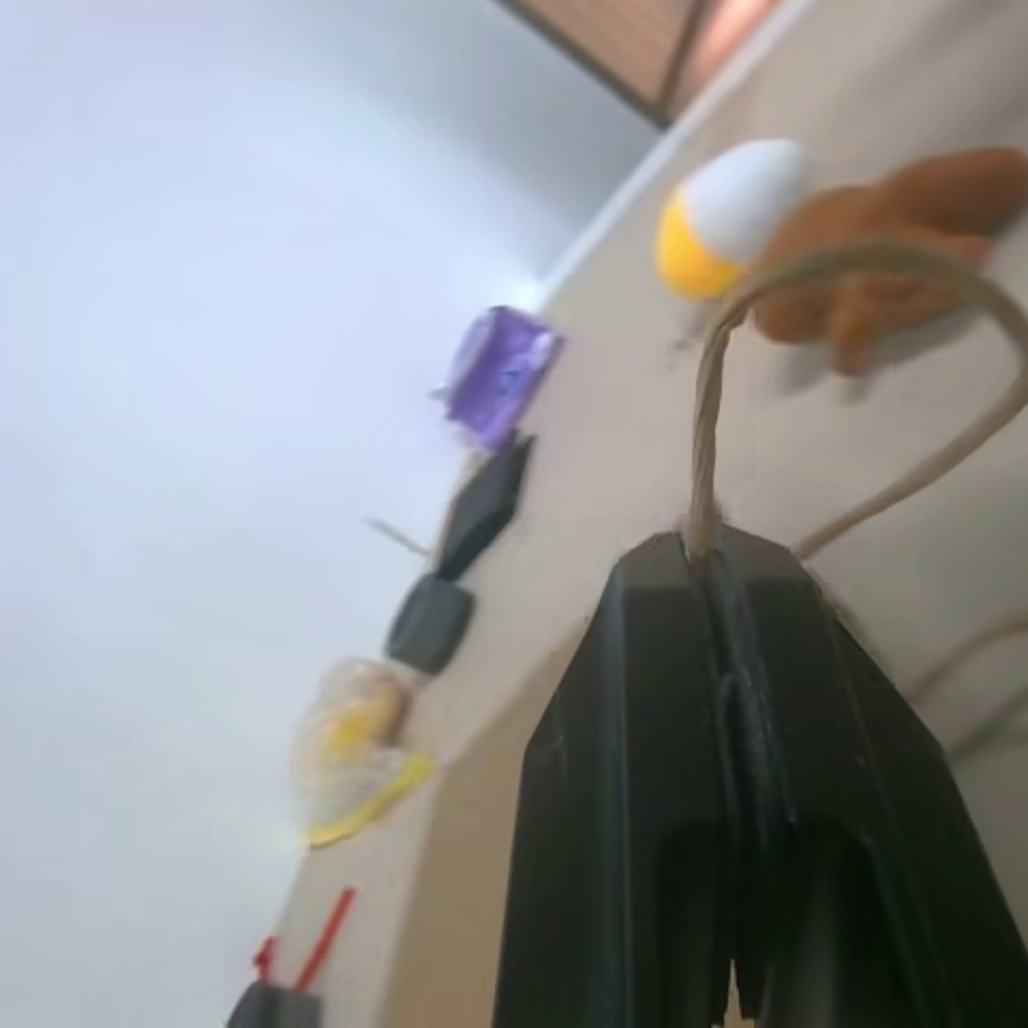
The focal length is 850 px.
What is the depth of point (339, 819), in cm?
55.2
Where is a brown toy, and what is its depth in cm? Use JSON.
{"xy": [954, 202], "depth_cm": 27.4}
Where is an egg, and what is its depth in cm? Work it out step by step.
Position in the image: (720, 219)
Edges: (670, 285), (782, 139)
Apparent size = sqrt((782 - 670)^2 + (285 - 139)^2) = 184 px
Actual size: about 8.8 cm
Depth = focal length * actual size / apparent size = 850 * 8.8 / 184 = 40.7 cm
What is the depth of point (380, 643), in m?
0.715
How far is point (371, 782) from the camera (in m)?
0.520
